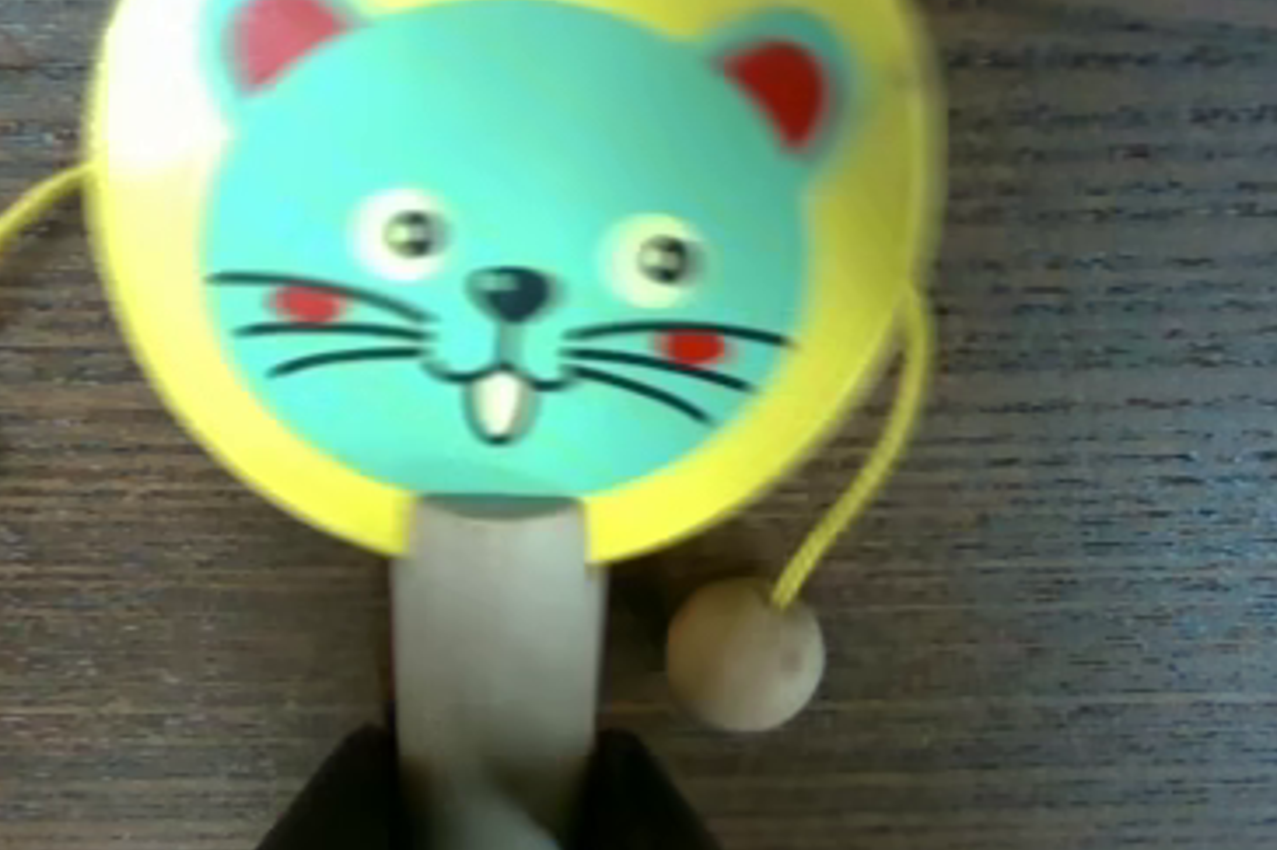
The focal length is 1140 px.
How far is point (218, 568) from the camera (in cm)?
9.4
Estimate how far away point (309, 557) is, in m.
0.093
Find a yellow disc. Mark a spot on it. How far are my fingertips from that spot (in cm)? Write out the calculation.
Where the fingertips would meet: at (493, 782), depth ≈ 9.5 cm
Yellow disc: at (519, 113), depth ≈ 6.3 cm
Forward = object depth - fingertip depth = 6.3 - 9.5 = -3.2 cm
Right of the fingertips ≈ 0.2 cm
Down from the fingertips ≈ -4.8 cm
Straight-line distance = sqrt(forward^2 + right^2 + down^2) = sqrt((-3.2)^2 + 0.2^2 + (-4.8)^2) = 5.8 cm
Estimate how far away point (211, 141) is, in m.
0.065
